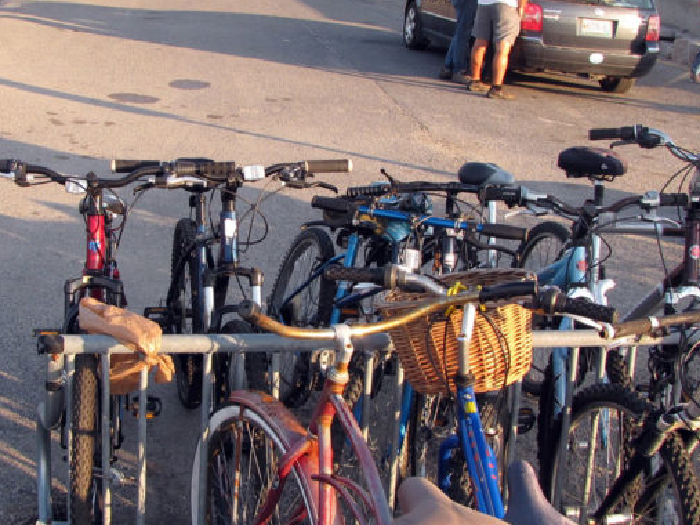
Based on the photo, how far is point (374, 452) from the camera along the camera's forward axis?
4005 mm

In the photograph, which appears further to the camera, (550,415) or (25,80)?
(25,80)

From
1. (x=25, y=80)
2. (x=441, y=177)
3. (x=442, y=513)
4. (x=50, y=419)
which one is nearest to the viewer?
(x=442, y=513)

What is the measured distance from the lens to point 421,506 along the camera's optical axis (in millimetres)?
2099

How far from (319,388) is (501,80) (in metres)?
8.27

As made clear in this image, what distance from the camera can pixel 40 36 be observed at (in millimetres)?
13651

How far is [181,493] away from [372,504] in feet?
5.38

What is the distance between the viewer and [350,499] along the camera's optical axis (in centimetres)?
232

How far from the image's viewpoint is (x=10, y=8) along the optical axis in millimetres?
16015

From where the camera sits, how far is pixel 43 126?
8.98 m

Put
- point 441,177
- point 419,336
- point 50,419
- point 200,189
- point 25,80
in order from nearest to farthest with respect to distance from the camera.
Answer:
1. point 419,336
2. point 50,419
3. point 200,189
4. point 441,177
5. point 25,80

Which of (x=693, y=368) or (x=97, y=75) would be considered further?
(x=97, y=75)

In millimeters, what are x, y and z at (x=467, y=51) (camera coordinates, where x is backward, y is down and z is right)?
(-12406, -2985, 1662)

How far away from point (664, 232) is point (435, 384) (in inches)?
76.9

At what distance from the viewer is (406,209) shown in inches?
162

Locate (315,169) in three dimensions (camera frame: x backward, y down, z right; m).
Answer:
(-3.76, -0.40, -0.15)

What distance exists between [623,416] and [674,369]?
0.26 m

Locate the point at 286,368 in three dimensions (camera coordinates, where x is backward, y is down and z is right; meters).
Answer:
(-4.63, 0.55, -0.33)

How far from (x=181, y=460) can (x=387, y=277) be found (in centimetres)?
195

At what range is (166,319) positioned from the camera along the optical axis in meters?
4.21

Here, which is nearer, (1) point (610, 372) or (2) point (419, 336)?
(2) point (419, 336)

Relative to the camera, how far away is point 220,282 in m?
3.84

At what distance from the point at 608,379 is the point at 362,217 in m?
1.29
